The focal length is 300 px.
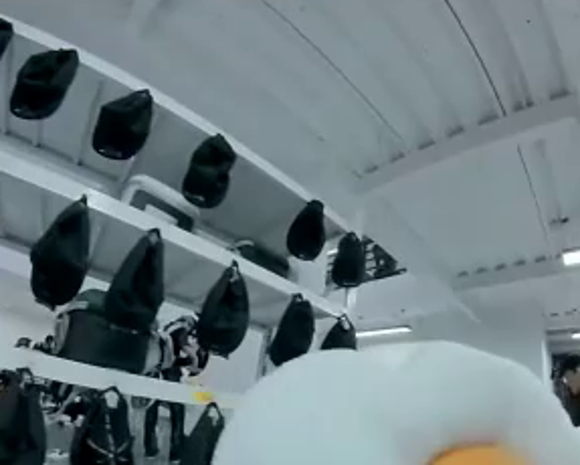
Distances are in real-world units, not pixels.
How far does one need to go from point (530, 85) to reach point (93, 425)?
2.503m

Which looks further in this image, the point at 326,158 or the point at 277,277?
the point at 326,158

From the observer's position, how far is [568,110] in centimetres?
144.0

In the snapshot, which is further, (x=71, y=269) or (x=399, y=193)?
(x=399, y=193)

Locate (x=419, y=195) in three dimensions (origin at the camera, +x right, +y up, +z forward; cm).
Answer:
(109.1, 36.5, 258.8)

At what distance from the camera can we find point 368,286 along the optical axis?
454.5 centimetres

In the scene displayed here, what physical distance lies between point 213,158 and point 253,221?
0.571m

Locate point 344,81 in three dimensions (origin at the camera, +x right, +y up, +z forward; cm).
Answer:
(31.2, 95.4, 194.4)

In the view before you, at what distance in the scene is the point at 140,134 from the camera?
856 millimetres

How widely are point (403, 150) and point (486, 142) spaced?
0.617m

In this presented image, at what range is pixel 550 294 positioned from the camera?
10.868 ft

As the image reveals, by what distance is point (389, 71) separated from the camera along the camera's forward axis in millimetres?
1819

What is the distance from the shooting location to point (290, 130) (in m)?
2.294

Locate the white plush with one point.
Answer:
(395, 413)

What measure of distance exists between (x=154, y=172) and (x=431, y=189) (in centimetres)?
209.8

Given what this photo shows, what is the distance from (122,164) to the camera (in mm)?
1290

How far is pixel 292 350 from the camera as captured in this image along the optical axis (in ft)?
3.003

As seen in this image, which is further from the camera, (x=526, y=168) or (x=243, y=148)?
(x=526, y=168)
